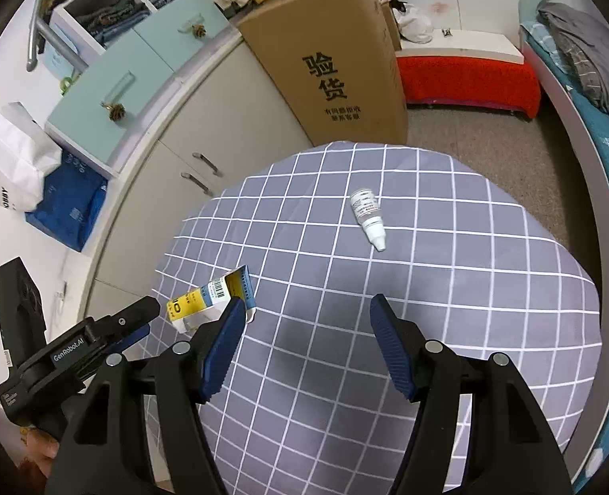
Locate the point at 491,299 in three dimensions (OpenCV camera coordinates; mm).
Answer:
(155, 46, 158)

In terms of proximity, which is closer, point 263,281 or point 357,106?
point 263,281

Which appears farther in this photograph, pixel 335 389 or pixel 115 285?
pixel 115 285

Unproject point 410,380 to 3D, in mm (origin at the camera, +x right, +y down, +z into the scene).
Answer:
(33, 43, 64)

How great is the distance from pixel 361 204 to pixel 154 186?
0.544 meters

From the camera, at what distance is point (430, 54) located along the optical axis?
2.467 feet

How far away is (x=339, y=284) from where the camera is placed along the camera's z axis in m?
0.225

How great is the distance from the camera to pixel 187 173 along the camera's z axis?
0.599 m

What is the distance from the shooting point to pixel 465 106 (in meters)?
0.977

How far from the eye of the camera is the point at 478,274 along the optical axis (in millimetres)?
170

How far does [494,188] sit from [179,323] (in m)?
0.361

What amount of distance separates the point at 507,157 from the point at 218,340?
1.299 m

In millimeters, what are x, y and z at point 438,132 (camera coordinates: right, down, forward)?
(675, -572, 1005)

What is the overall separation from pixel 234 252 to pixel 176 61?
72.6 centimetres

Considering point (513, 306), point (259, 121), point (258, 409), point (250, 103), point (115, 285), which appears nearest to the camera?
point (513, 306)

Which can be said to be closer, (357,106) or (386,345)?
(386,345)

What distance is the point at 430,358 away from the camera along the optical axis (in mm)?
69

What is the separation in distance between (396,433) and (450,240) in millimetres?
175

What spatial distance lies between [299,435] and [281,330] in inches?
4.33

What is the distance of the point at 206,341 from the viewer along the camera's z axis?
0.080 meters

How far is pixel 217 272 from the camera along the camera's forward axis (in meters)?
0.297

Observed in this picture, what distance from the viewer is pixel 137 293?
519 mm

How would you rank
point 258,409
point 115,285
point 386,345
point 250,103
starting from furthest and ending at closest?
point 250,103 > point 115,285 > point 258,409 > point 386,345
